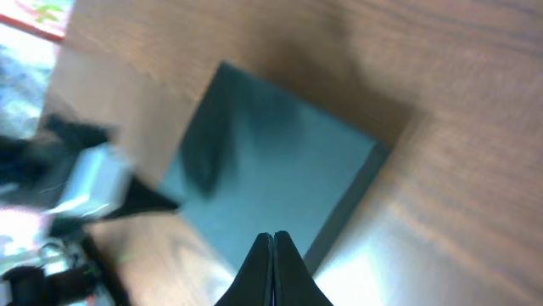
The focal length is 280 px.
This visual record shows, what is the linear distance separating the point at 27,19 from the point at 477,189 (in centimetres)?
106.7

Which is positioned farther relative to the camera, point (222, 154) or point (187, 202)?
point (187, 202)

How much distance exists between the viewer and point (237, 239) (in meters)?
0.284

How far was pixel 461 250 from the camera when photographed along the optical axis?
252mm

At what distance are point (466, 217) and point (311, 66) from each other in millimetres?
233

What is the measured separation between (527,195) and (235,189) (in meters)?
0.262

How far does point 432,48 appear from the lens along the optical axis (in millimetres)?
279

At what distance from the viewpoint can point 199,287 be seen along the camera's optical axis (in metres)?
0.420

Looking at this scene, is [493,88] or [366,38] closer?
[493,88]

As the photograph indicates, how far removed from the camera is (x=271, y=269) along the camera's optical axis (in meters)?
0.072

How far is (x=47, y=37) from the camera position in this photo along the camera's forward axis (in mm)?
797

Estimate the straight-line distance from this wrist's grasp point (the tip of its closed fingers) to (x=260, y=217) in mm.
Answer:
180

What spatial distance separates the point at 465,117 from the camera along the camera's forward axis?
259 millimetres

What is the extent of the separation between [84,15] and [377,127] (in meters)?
0.809

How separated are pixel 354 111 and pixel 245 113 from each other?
0.410 feet

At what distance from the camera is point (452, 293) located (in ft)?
0.829

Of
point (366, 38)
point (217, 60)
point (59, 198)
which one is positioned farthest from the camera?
point (217, 60)

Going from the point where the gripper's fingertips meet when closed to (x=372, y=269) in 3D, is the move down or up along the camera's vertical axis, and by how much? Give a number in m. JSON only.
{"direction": "down", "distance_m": 0.091}

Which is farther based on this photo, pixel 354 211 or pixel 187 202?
pixel 187 202

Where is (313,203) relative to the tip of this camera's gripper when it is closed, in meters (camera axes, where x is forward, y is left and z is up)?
(0.149, -0.039, -0.011)

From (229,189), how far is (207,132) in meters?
0.074

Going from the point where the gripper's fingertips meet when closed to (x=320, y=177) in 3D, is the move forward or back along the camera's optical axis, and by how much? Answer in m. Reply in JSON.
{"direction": "forward", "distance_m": 0.149}

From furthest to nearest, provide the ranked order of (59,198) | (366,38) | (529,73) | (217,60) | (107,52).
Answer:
1. (107,52)
2. (217,60)
3. (366,38)
4. (529,73)
5. (59,198)

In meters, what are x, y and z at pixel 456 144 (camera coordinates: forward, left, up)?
(0.261, -0.180, 0.007)

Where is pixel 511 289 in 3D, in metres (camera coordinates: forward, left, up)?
(0.232, -0.206, -0.117)

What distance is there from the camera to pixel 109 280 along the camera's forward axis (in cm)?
53.7

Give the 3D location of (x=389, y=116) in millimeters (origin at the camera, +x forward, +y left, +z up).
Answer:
(295, -130, 37)
